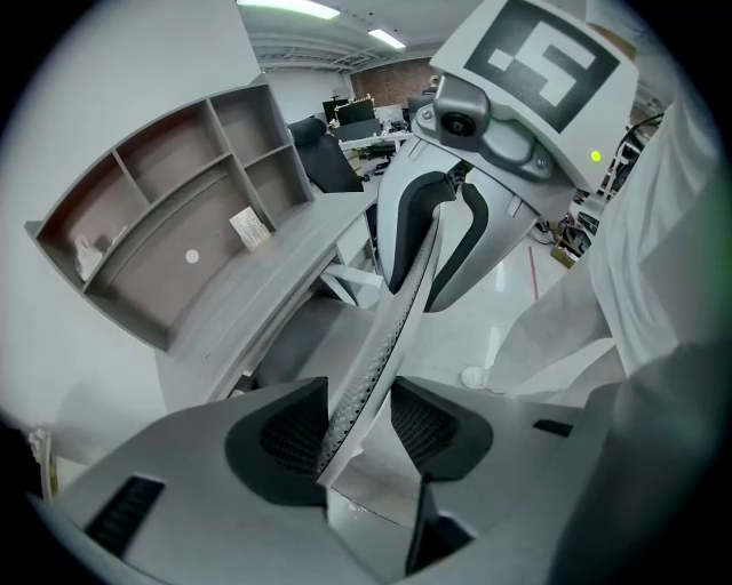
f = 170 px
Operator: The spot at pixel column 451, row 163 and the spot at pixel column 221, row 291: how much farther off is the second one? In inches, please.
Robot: ~15.8 inches
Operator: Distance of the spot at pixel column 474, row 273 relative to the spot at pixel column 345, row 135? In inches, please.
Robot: ~123.6 inches
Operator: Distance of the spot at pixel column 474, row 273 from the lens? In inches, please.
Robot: ~3.5 inches
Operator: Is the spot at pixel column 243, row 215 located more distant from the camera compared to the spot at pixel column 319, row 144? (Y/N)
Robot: N
